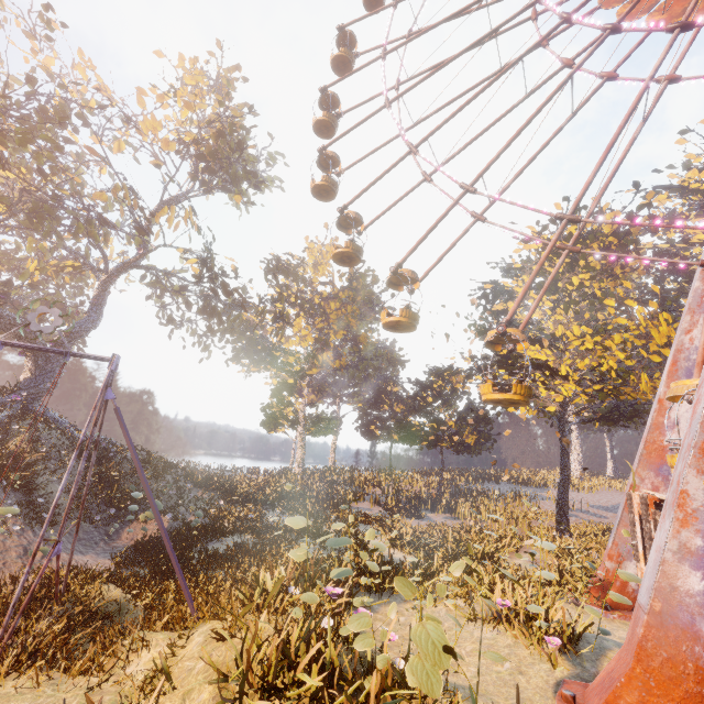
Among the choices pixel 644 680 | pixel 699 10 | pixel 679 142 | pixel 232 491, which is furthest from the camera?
pixel 679 142

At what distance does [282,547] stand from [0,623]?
828cm

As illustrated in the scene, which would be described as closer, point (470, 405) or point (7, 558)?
point (7, 558)

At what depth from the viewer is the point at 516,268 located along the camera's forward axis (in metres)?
23.5

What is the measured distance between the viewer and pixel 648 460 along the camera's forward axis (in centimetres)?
1256

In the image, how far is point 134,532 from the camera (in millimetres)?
16266

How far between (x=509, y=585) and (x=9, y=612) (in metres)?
11.6

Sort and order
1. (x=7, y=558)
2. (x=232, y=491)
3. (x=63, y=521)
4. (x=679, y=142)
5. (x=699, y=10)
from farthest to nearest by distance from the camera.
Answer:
(x=679, y=142) > (x=232, y=491) > (x=699, y=10) > (x=7, y=558) > (x=63, y=521)

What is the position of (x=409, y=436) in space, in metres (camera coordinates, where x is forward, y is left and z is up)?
(30.89, -5.07, -7.38)

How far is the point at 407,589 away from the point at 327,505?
22.3 meters

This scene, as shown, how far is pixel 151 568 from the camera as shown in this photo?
1235 cm

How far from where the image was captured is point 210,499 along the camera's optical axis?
71.1 feet

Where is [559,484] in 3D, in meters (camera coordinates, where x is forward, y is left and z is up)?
(21.42, -12.62, -8.07)

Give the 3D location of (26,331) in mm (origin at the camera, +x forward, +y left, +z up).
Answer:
(20812, 19219, 1203)

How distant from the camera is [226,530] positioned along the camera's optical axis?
17.0 metres

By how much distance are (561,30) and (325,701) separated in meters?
26.6

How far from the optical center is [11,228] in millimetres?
23297

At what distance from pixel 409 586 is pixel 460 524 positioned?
19.6m

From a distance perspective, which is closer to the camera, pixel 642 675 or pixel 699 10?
pixel 642 675

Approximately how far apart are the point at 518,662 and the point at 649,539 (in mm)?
4172

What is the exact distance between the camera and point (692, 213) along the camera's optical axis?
131 ft

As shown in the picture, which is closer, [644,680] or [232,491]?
[644,680]

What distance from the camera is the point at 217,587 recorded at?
994cm
